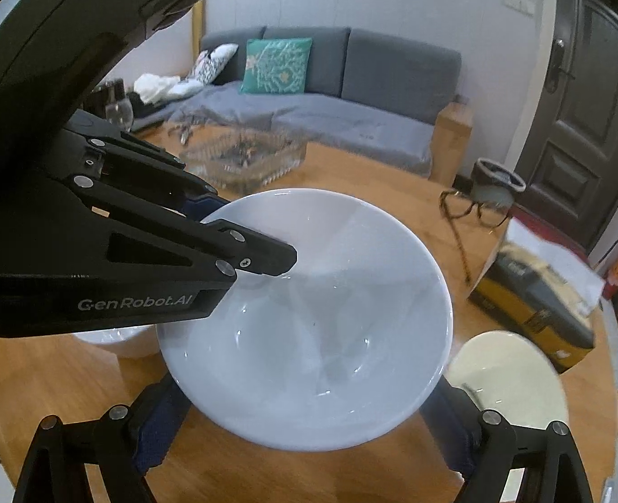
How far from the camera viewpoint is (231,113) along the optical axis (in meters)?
1.08

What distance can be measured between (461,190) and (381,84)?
2.520 feet

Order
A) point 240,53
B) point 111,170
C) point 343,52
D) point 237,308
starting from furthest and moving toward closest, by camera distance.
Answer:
point 240,53 → point 343,52 → point 237,308 → point 111,170

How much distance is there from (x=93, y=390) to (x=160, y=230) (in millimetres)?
199

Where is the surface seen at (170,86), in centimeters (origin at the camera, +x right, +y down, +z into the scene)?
(-80.3, -100.6, 128.5)

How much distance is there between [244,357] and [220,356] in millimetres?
13

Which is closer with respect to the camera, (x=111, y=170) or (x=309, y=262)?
(x=111, y=170)

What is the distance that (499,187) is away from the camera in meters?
0.99

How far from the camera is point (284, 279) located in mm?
150

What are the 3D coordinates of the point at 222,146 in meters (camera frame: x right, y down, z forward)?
(-0.148, -0.184, 0.440)

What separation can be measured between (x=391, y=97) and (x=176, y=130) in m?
1.10

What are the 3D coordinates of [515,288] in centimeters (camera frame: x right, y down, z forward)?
(19.5, 2.9, 20.7)

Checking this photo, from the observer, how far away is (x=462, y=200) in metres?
0.42

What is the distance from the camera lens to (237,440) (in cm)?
15.1

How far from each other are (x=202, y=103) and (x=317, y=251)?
1.38 meters

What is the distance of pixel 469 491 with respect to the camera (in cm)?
3.7

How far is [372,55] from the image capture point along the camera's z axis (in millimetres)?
1152

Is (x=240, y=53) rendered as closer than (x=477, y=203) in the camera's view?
No

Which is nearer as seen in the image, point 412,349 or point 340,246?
point 412,349

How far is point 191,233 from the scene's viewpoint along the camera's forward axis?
78 millimetres

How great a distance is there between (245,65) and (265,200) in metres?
1.84

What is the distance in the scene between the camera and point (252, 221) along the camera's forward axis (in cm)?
13.4

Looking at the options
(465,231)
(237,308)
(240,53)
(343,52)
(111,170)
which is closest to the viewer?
(111,170)
